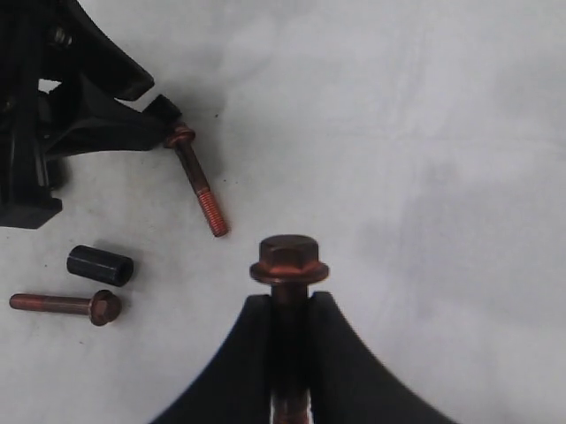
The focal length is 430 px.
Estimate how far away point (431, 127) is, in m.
0.24
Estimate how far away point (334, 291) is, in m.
0.24
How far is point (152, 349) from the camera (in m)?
0.26
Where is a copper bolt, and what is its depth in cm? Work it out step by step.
Position in the image: (179, 141)
Endpoints: (175, 130), (227, 227)
Apparent span = √((227 - 175)² + (227 - 130)²) = 110 px
Actual span ≈ 6.7 cm
Distance from the camera = focal length × actual span / apparent span = 430 × 6.7 / 110 = 26.2 cm
